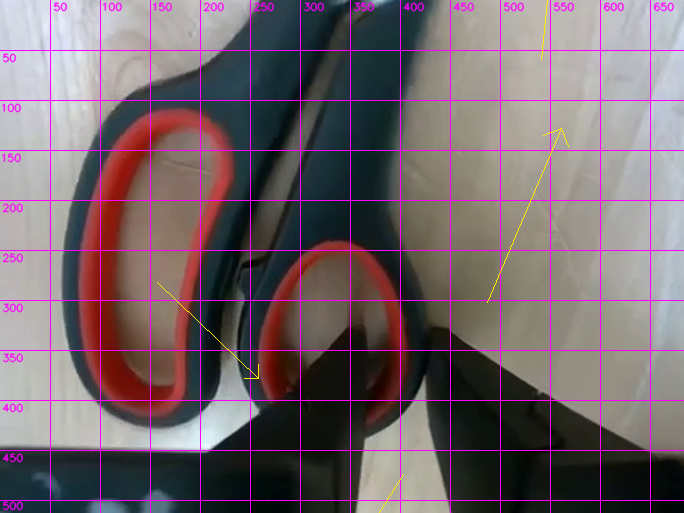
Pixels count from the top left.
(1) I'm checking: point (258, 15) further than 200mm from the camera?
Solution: No.
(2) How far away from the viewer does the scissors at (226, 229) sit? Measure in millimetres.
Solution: 80
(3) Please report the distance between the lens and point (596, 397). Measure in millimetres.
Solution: 100
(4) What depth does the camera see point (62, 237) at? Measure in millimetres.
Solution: 88
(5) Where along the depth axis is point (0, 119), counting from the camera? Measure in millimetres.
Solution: 81
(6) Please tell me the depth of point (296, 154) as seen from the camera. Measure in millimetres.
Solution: 81
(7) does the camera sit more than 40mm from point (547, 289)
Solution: Yes.
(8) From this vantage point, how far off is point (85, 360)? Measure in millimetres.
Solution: 88
